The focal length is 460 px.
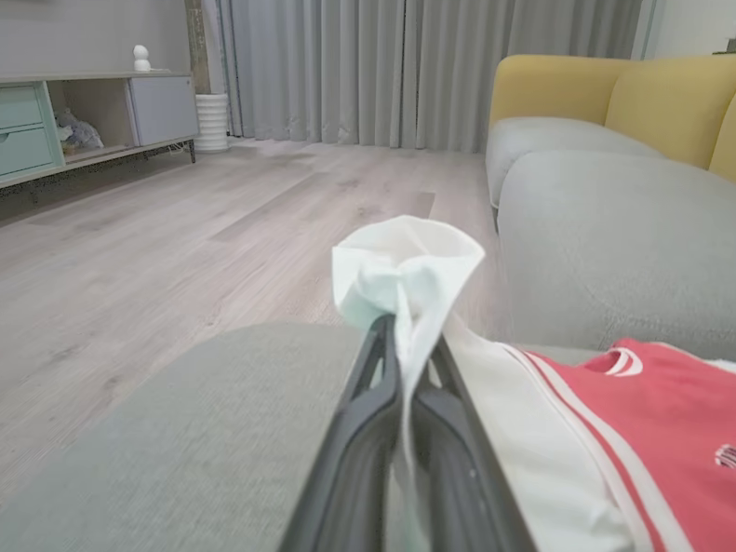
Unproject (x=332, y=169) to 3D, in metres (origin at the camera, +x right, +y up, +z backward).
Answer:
(-0.200, 0.616, -2.702)

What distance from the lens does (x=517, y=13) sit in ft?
10.049

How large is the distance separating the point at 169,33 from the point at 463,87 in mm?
1952

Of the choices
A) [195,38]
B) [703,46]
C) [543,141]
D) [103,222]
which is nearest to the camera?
[543,141]

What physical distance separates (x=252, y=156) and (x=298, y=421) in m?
2.933

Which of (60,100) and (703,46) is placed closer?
(703,46)

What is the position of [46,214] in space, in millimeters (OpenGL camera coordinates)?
(-1255, 239, -1860)

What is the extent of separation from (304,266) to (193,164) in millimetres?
1710

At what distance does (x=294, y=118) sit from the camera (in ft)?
11.889

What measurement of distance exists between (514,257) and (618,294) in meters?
0.454

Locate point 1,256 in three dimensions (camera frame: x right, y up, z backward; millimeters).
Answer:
(-1140, 60, -1477)

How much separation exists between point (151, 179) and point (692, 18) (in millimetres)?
2845

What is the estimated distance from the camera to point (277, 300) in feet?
3.999

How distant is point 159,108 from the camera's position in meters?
2.410

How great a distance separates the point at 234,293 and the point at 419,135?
2621 millimetres

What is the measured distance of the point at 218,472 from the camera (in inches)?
9.56

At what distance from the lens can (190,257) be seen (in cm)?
147.7

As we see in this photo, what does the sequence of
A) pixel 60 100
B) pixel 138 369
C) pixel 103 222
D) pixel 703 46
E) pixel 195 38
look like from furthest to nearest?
pixel 195 38
pixel 60 100
pixel 703 46
pixel 103 222
pixel 138 369

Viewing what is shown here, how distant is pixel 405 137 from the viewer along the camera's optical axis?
3.525 m

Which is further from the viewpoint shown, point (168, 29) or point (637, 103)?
point (168, 29)

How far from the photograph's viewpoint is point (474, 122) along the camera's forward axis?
3385 mm

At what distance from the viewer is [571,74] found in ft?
7.725

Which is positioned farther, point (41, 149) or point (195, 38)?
point (195, 38)
